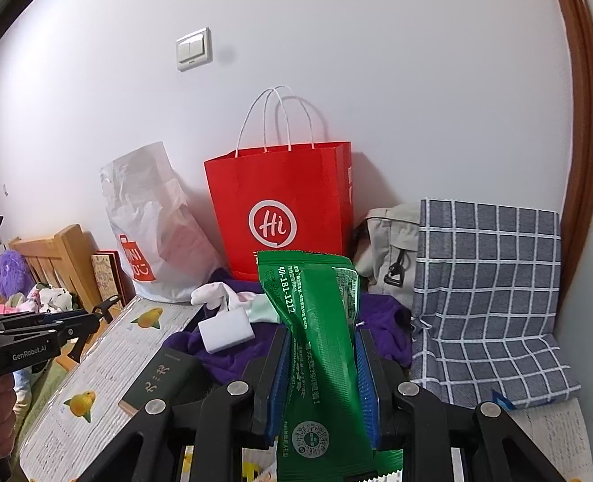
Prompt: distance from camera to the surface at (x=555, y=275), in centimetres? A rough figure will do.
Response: 29

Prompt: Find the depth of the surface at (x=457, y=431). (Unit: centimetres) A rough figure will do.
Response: 5

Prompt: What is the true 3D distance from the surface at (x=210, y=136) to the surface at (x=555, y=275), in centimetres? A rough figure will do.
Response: 71

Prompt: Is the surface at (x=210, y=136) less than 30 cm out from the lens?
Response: No

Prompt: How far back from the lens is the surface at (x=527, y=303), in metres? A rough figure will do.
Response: 0.31

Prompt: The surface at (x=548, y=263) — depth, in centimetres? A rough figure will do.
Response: 30

